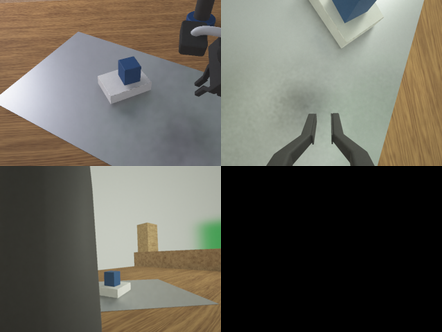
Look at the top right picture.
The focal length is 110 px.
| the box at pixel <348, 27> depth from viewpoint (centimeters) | 16.1 |
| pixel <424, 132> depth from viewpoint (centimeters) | 22.2 |
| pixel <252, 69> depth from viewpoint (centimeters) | 15.8 |
